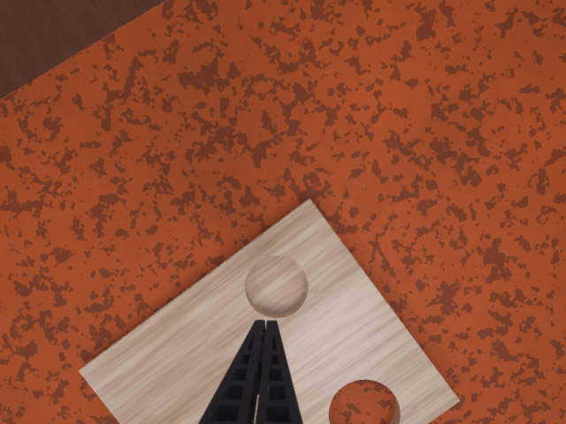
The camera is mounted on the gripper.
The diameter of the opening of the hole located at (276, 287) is 0.035 m.
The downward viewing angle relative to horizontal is 87 degrees.
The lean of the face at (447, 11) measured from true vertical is 90 degrees.
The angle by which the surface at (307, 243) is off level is 0 degrees.
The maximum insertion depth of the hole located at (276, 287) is 0.007 m.
